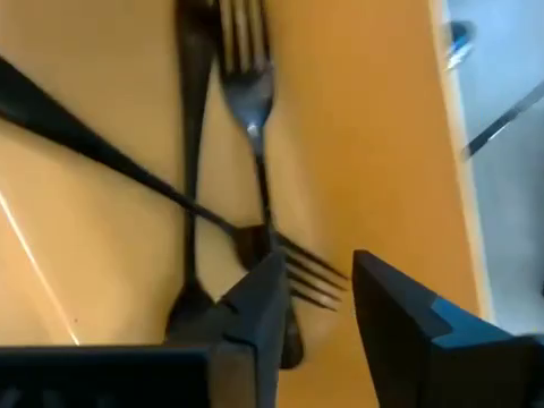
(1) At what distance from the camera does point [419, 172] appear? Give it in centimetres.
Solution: around 13.3cm
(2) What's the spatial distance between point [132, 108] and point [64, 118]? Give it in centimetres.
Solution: around 2.3cm
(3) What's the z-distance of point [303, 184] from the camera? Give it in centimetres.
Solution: around 17.2cm
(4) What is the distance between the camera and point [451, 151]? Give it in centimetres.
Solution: around 12.3cm
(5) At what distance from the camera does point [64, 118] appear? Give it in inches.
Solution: around 4.8in
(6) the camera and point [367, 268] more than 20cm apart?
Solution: no
